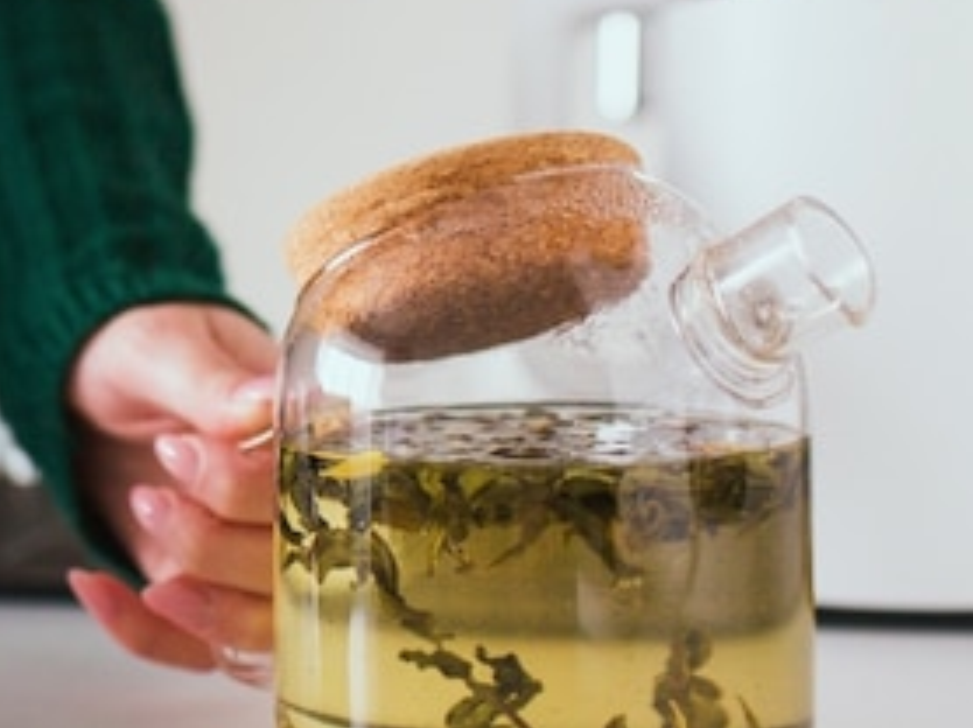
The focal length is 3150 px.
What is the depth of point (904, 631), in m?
0.88
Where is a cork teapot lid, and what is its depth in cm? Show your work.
Pixel: (477, 243)
Endpoints: (299, 281), (642, 208)
Apparent span = √((642 - 299)² + (281 - 208)²) = 351 px
Physical span ≈ 7.5 cm
Distance from the camera = focal length · physical span / apparent span = 3150 · 7.5 / 351 = 67.3 cm
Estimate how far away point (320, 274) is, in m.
0.69
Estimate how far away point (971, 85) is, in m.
0.86
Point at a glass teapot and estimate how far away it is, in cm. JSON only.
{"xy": [551, 498], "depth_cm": 64.0}
